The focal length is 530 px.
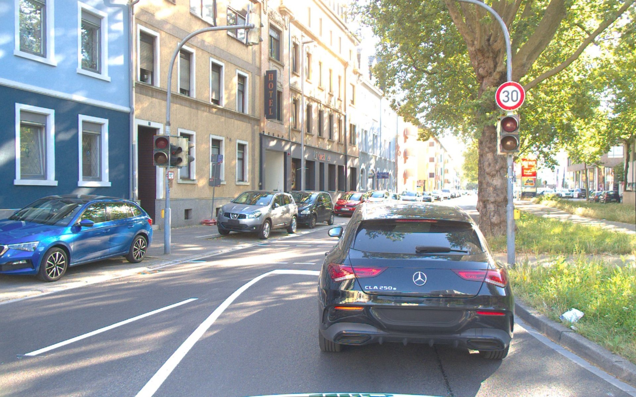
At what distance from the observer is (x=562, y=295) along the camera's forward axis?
6.73m

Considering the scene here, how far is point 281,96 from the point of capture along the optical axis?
3152 cm

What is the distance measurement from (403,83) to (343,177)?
1405 cm

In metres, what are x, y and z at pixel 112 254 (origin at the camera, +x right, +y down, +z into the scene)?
(-4.63, 1.24, 11.74)

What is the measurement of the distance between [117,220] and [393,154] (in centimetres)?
5616

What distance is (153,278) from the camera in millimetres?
10571

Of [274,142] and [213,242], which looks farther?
[274,142]

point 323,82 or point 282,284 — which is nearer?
point 282,284

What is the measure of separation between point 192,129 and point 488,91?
1275 cm

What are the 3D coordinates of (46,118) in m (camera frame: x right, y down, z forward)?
(-8.01, -2.13, 15.48)

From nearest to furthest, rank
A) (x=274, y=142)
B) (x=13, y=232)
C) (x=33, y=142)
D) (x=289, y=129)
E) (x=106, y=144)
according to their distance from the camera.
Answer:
(x=13, y=232)
(x=33, y=142)
(x=106, y=144)
(x=274, y=142)
(x=289, y=129)

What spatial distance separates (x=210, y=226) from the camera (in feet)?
73.0

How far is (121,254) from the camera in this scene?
12012 mm

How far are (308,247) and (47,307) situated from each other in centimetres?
868

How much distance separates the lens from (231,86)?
25.7 meters

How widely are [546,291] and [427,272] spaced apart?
3.99 m

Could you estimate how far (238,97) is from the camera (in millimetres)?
26484

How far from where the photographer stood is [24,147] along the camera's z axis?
624 inches

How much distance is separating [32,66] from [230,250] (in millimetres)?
7350

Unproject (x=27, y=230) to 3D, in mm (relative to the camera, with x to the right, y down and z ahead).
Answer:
(-5529, 624, 10002)

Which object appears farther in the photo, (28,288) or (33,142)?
(33,142)

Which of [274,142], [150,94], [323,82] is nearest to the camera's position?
[150,94]

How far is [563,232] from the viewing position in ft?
56.6
